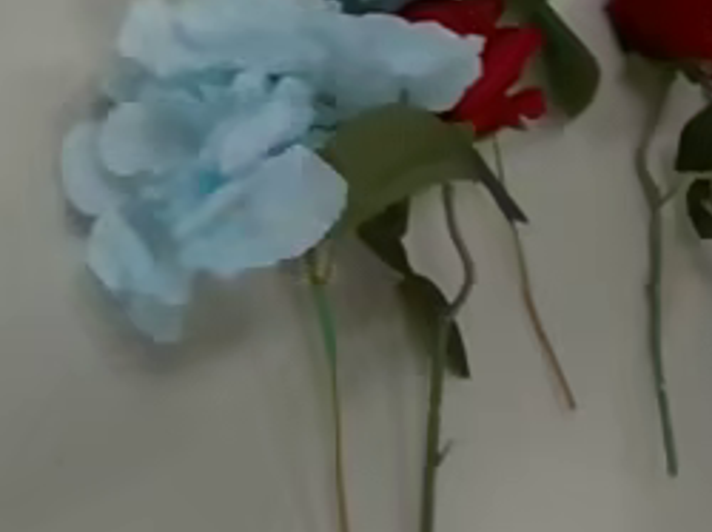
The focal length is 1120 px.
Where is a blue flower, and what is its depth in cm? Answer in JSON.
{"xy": [212, 129], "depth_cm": 37.4}
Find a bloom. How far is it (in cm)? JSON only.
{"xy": [682, 4], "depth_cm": 62.1}
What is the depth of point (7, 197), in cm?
38.8
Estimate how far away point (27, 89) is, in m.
0.399
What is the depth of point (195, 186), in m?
0.366
